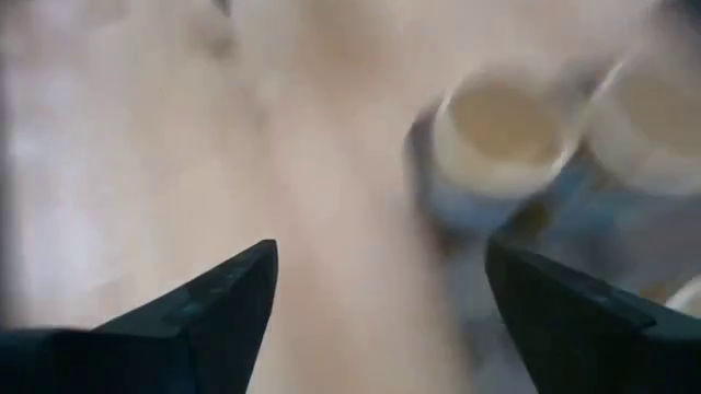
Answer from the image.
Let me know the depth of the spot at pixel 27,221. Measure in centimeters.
30.1 centimeters
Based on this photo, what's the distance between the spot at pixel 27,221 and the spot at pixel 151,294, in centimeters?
14.2 centimeters
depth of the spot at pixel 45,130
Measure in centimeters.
33.4 centimeters
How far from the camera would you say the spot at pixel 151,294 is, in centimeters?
26.5 centimeters
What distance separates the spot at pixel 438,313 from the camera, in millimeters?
241 millimeters
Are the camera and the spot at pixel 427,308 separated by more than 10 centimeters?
yes
